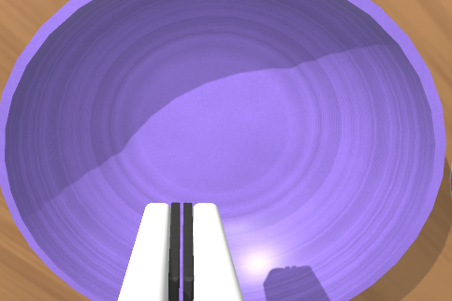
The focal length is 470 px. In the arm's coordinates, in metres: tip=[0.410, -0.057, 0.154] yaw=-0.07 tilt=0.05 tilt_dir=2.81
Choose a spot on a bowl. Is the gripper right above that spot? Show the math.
Bowl: pixel (224, 126)
Where the gripper would land: (192, 97)
Offset right in the image ~ 0.013 m
Offset up in the image ~ -0.011 m
Image right, in the arm's axes = (cos(yaw), sin(yaw)) = (cos(-0.07), sin(-0.07)) = (0.998, -0.070)
Image up, in the arm's axes = (-sin(yaw), cos(yaw)) = (0.070, 0.998)
Move = offset right * image right + offset up * image up = 0.013 * (0.998, -0.070) + (-0.011) * (0.070, 0.998) = (0.012, -0.012) m
Goal = tip + move = (0.410, -0.057) + (0.012, -0.012) = (0.422, -0.069) m
Distance to move = sqrt(0.012**2 + (-0.012)**2) = 0.017 m
Lined up (within 0.02 m)? 0.017 < 0.02, so yes
